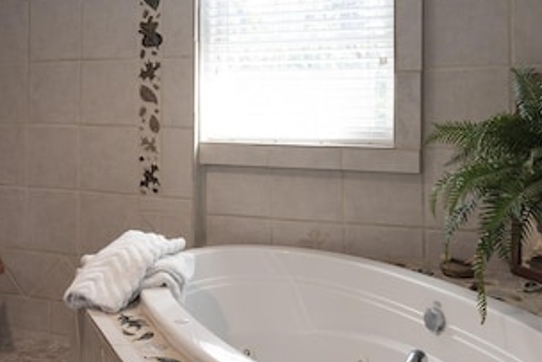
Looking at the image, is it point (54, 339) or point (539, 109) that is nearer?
point (539, 109)

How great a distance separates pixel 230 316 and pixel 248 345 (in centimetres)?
13

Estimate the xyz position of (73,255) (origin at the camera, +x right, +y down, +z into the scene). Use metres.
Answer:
(-0.99, 0.37, 2.95)

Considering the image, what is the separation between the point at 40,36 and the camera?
2.90 meters

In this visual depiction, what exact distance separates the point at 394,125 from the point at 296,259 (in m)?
0.69

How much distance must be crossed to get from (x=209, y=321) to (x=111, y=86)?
1.22 metres

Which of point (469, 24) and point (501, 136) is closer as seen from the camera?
point (501, 136)

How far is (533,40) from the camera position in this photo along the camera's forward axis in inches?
94.3

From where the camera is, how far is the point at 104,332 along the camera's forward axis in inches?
65.4

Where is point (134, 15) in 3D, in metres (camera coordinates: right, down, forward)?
(-0.65, -0.79, 2.75)

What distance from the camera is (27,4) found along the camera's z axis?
291 cm

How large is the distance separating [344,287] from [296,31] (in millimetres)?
1124

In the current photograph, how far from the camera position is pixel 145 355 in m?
1.51

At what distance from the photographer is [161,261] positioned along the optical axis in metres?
2.12

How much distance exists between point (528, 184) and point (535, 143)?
0.17 meters

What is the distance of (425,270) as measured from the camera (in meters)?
2.44

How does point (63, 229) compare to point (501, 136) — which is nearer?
point (501, 136)

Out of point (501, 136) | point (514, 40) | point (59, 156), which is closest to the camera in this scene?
point (501, 136)

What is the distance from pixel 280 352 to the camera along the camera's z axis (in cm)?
241

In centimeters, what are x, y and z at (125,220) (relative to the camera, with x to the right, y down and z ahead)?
(-71, 19, 286)

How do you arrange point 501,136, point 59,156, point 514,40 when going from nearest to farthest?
1. point 501,136
2. point 514,40
3. point 59,156

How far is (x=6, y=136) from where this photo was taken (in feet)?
9.86

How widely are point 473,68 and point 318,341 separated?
1251 mm
